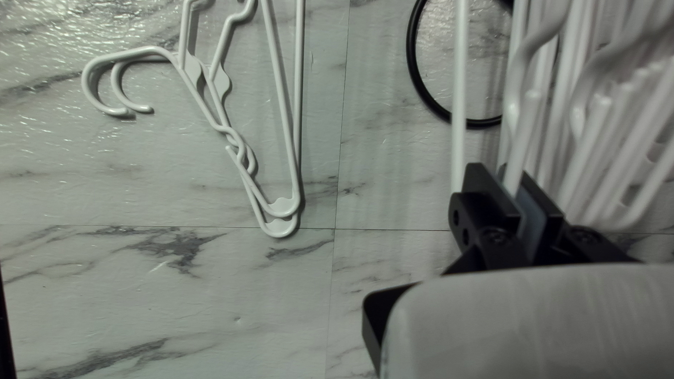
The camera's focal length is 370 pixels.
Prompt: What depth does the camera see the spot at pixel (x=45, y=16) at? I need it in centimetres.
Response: The spot at pixel (x=45, y=16) sits about 29 cm away.

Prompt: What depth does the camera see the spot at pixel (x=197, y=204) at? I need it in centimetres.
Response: The spot at pixel (x=197, y=204) sits about 35 cm away.

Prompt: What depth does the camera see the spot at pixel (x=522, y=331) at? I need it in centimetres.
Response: The spot at pixel (x=522, y=331) sits about 6 cm away.

